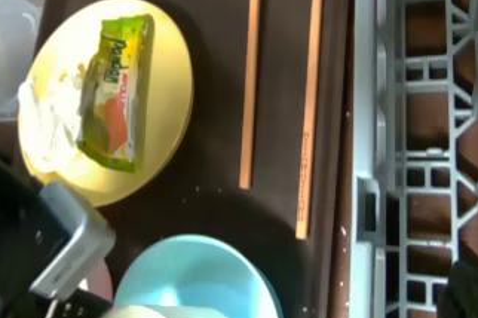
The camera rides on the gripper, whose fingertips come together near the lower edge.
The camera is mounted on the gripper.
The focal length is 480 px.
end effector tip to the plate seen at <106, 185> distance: 31.3 centimetres
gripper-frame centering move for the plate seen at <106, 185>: left 7.6 centimetres, then down 13.5 centimetres
